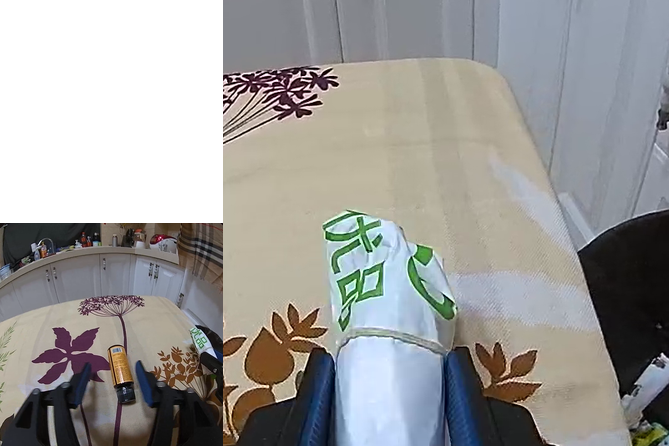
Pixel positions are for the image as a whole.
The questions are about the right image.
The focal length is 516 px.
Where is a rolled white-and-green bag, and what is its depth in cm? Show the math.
Location: (387, 366)
Endpoints: (336, 382), (442, 376)
Span in pixels = √((442 - 336)² + (382 - 376)²) = 106 px
Physical span ≈ 2.4 cm
Distance = focal length · physical span / span in pixels = 516 · 2.4 / 106 = 11.7 cm
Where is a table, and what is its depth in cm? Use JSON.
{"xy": [238, 214], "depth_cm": 21.3}
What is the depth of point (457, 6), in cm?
102.6
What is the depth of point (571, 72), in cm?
78.3
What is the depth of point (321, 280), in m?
0.184
